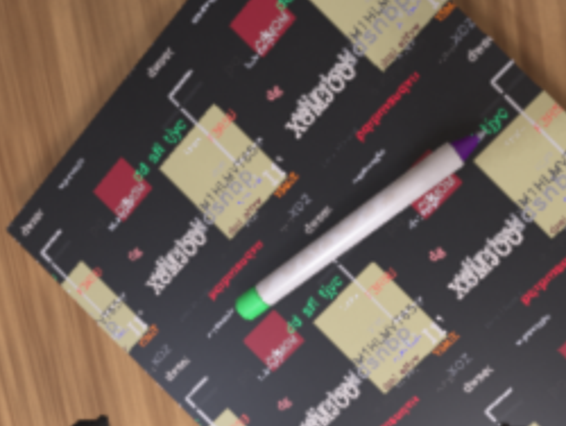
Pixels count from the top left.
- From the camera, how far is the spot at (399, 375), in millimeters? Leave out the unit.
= 164
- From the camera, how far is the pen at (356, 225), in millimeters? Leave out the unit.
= 159
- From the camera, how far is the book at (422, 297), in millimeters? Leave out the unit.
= 161
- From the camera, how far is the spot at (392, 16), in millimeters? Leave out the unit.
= 162
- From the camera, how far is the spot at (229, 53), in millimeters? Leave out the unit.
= 176
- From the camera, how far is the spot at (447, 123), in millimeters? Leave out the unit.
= 158
